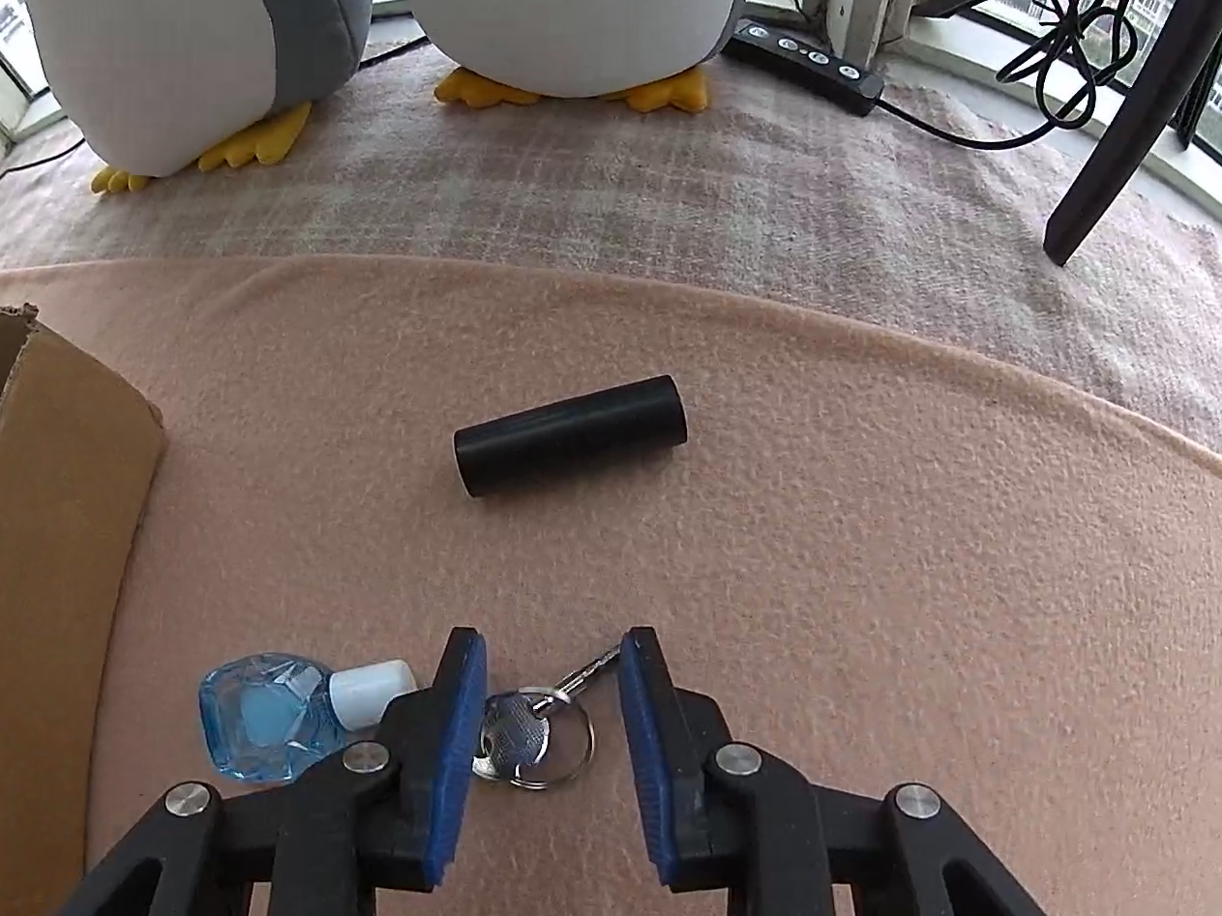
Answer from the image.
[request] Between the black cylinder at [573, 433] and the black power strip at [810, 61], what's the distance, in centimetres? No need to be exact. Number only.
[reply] 19
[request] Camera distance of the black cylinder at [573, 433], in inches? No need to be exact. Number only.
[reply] 5
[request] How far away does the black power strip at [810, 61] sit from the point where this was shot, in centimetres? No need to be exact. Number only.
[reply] 18
